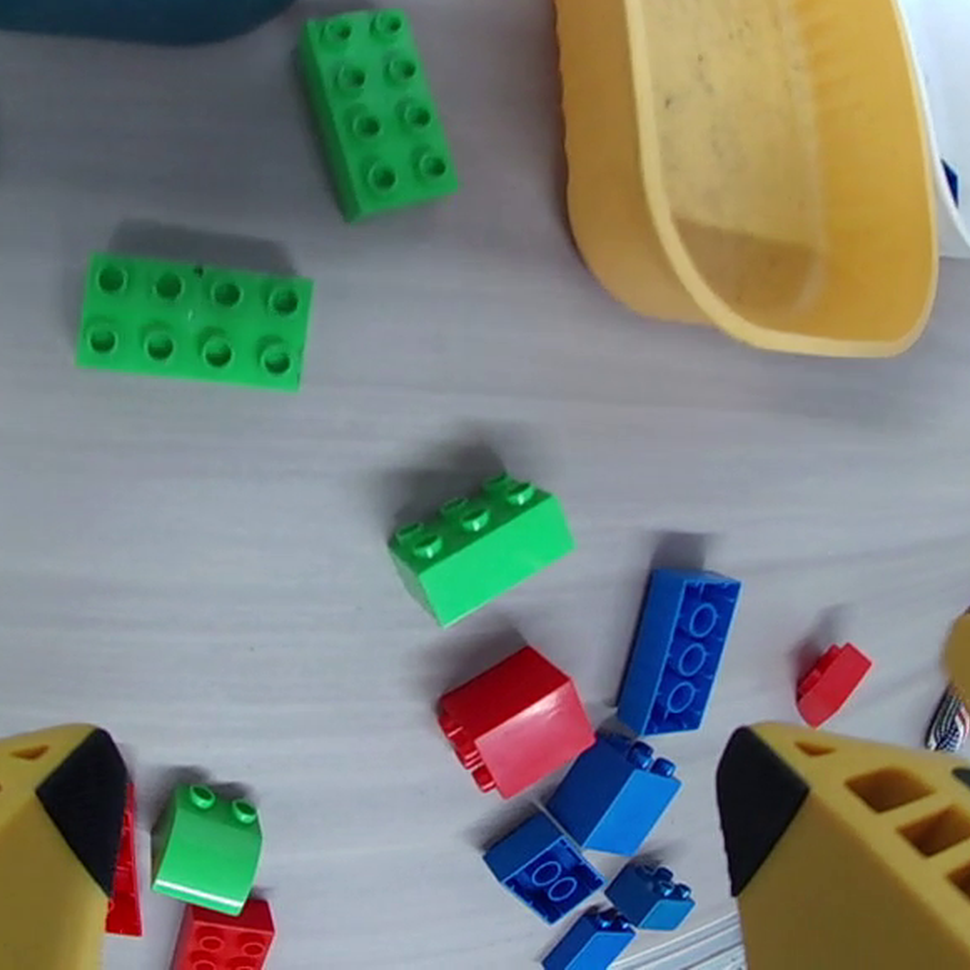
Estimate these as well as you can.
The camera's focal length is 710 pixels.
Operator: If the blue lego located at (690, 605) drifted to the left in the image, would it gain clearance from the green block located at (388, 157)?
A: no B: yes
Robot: A
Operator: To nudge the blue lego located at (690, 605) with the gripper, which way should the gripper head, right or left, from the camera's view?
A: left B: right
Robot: B
